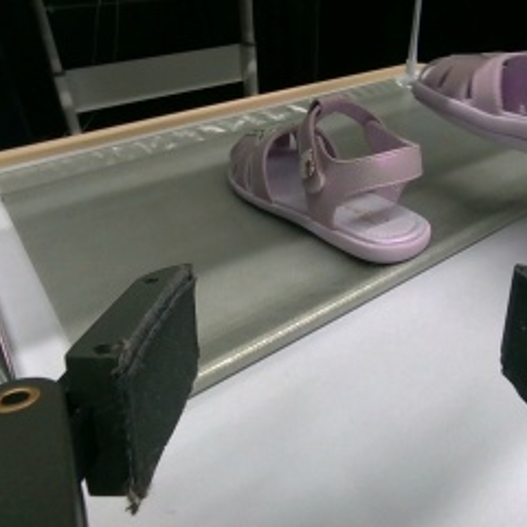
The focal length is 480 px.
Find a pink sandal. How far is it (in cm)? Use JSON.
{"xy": [334, 192], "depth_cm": 25.9}
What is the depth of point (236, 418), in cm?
19.4
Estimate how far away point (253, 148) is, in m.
0.323
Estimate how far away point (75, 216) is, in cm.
31.8
